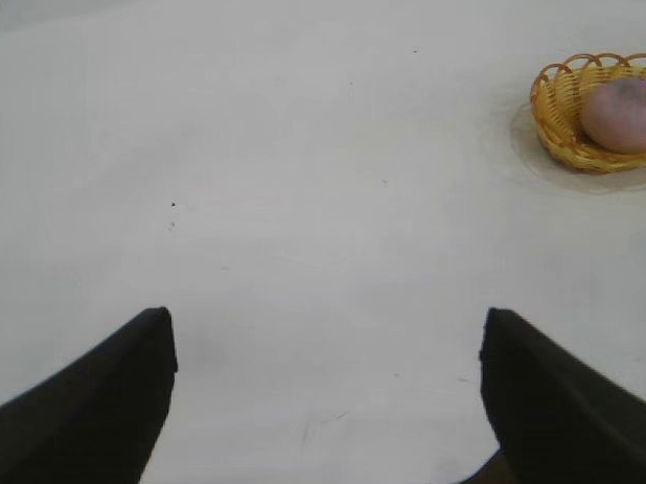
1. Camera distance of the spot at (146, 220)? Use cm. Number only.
42.5
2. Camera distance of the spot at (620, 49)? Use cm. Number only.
55.0
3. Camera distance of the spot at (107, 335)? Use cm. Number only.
37.3
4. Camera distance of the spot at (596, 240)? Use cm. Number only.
41.7
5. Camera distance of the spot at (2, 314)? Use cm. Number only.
38.0
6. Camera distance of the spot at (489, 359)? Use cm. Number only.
11.2
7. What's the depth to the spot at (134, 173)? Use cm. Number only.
45.1
